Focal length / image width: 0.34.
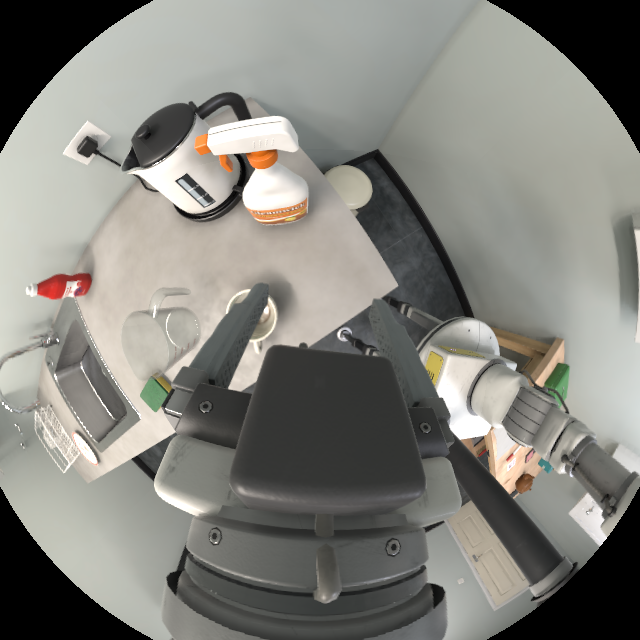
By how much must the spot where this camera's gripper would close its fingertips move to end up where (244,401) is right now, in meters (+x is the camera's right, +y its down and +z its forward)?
(-0.023, 0.040, -0.109)

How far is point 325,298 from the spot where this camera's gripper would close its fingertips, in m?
0.265

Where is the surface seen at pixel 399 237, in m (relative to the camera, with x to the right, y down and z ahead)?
(0.527, -0.547, 1.305)

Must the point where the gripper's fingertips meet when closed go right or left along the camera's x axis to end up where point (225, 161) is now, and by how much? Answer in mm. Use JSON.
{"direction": "left", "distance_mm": 100}

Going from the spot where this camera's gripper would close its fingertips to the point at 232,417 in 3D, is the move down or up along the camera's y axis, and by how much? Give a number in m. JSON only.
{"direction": "down", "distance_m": 0.043}

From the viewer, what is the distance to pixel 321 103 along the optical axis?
478mm

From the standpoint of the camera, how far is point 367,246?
1.373 feet

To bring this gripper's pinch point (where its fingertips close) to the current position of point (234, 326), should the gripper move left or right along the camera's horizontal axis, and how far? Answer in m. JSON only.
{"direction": "left", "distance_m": 0.044}

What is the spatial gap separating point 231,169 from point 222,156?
3.3 cm

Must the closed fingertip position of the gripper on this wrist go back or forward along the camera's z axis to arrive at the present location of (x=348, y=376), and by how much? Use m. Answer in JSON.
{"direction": "back", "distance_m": 0.124}

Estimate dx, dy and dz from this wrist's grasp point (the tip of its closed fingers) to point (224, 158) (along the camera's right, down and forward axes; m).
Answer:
(-0.098, -0.151, -0.003)

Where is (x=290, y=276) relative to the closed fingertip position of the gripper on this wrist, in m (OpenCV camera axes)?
(-0.058, -0.070, 0.251)

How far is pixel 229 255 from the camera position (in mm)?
402

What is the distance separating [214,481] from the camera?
0.036 m

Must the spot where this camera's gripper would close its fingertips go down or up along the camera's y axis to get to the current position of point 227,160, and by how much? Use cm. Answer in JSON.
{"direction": "up", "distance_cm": 15.8}

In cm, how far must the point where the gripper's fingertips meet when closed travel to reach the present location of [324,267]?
26.7

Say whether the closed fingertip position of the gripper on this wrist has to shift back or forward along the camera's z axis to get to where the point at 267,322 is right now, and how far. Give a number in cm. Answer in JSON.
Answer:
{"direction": "forward", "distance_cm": 25.1}

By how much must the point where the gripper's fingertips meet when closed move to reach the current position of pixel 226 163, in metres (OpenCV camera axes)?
(-0.101, -0.153, 0.008)
